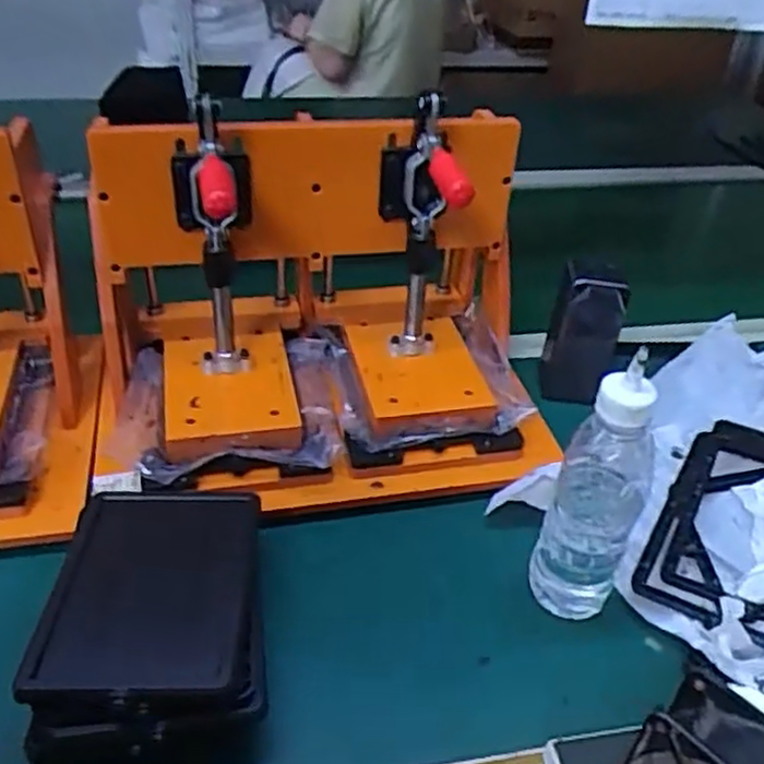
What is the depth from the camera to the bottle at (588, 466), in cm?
51.0
